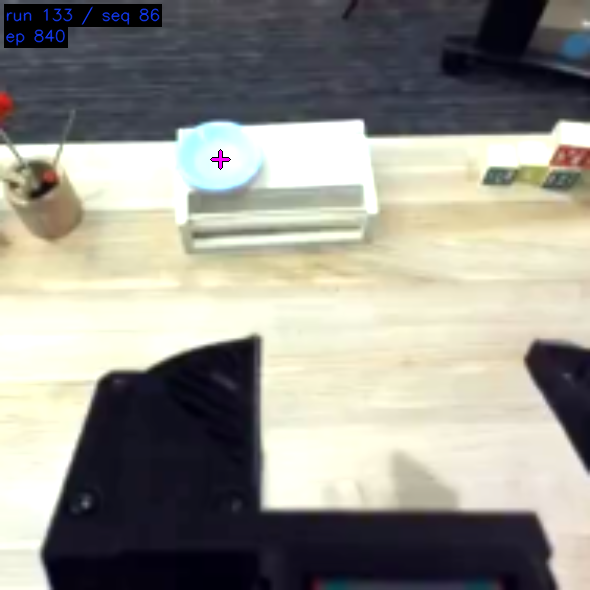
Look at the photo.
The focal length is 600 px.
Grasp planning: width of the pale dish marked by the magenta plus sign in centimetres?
Looks like 8.0 cm.
